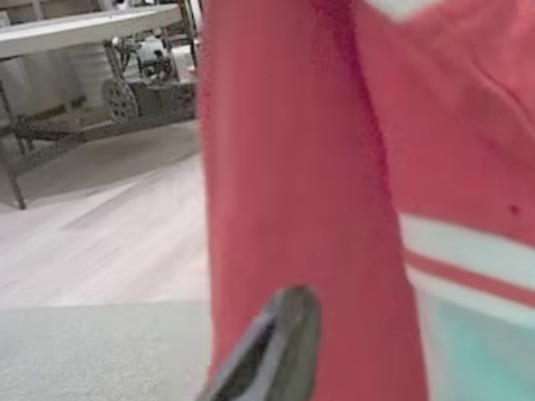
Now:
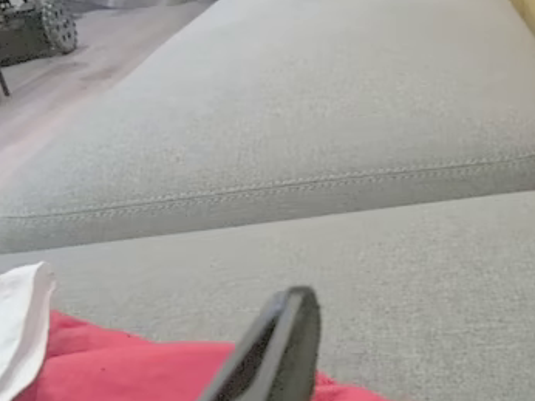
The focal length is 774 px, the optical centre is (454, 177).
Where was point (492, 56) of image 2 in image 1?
out of view
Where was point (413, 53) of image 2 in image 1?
out of view
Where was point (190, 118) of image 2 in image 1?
hidden
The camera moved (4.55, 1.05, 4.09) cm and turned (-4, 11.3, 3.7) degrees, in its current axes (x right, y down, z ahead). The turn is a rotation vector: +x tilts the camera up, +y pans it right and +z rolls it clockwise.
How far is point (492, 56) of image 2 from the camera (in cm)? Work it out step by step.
Match in image 1: out of view, so can't triangulate
Estimated depth ≈ 79.2 cm
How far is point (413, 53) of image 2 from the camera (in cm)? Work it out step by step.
Match in image 1: out of view, so can't triangulate
Estimated depth ≈ 79.3 cm
